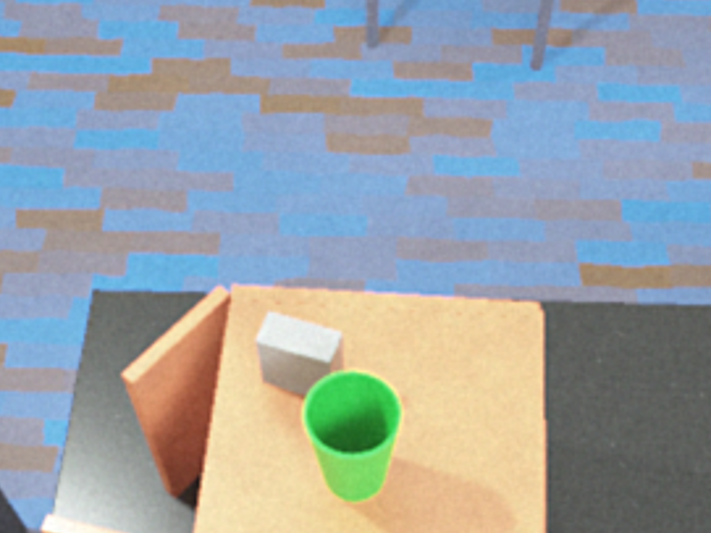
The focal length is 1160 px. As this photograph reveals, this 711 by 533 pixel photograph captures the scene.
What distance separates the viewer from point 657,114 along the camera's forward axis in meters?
2.62

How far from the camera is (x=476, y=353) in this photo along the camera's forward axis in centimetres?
103.5

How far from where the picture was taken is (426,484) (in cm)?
96.3

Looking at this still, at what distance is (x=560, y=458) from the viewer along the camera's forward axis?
1.26 metres

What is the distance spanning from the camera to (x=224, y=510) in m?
0.95

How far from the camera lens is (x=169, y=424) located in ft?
3.69

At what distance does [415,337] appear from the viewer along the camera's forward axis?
104.6 cm

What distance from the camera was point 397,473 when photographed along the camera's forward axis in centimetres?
96.9

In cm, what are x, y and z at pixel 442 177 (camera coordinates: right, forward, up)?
(18.6, 252.1, 18.9)

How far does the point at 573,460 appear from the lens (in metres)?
1.25
